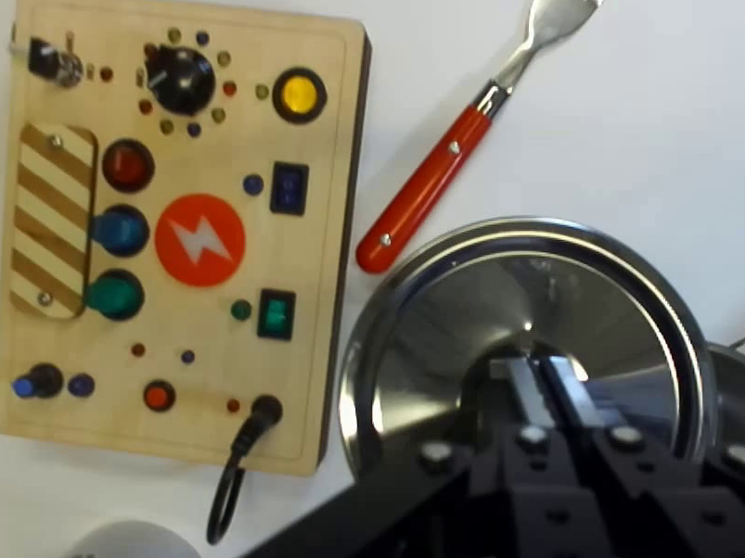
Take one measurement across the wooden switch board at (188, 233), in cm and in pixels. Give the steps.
Real size ≈ 15.4 cm
Endpoints: (6, 214), (347, 250)
Apparent size = sqrt((347 - 6)^2 + (250 - 214)^2) = 343 px
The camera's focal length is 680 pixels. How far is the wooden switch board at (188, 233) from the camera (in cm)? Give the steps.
Depth = focal length * real size / apparent size = 680 * 15.4 / 343 = 30.5 cm
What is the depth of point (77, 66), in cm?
29.7
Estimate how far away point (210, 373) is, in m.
0.308
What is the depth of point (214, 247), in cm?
30.2
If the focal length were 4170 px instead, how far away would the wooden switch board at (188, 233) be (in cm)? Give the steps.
Depth = focal length * real size / apparent size = 4170 * 15.4 / 343 = 187.2 cm
